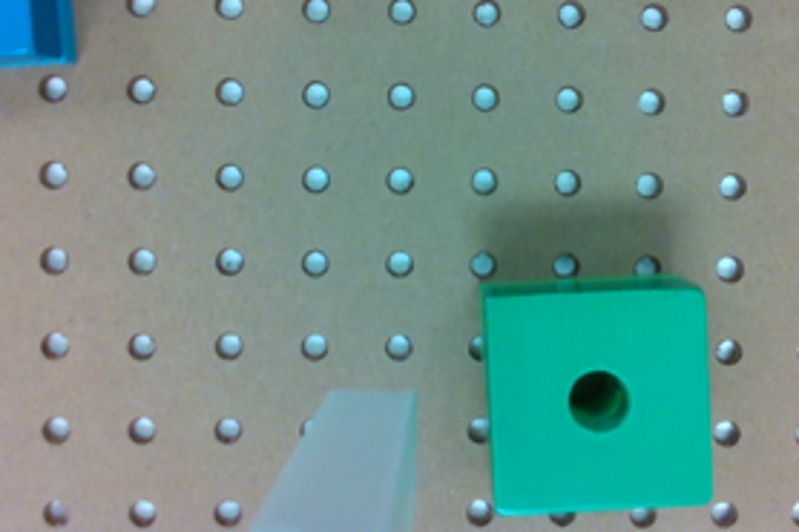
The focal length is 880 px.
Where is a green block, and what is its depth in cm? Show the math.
Position in the image: (599, 363)
Endpoints: (489, 400), (707, 389)
Apparent span = √((707 − 489)² + (400 − 389)²) = 218 px
Real span ≈ 5.9 cm
Depth = focal length × real span ÷ apparent span = 880 × 5.9 ÷ 218 = 23.8 cm
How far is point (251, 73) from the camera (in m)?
0.262
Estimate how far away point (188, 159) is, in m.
0.262
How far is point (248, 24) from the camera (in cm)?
26.1
